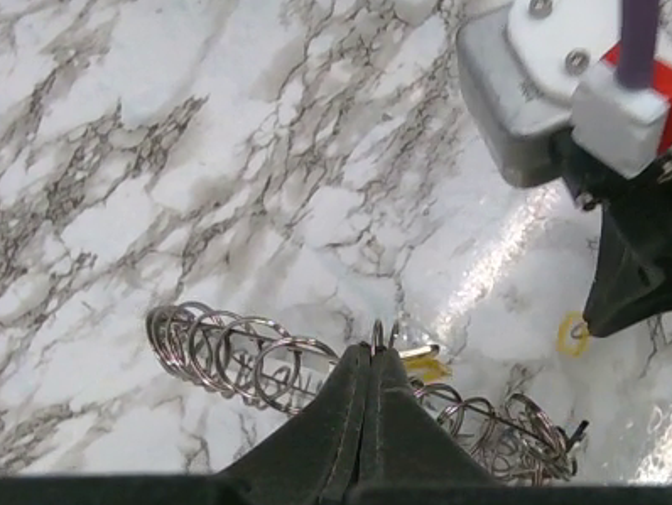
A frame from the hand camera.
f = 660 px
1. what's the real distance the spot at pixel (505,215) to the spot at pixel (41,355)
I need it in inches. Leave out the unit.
11.0
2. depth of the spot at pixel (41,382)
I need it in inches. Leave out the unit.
15.1
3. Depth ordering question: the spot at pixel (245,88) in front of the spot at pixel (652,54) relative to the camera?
no
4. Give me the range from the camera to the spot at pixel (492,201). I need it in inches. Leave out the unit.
15.4
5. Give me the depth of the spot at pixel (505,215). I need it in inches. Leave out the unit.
15.2
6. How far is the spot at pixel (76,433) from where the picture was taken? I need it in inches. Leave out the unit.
14.6
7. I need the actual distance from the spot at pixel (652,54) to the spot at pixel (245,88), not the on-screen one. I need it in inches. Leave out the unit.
13.7
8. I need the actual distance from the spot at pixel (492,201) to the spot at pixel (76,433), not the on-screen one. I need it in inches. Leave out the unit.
10.6
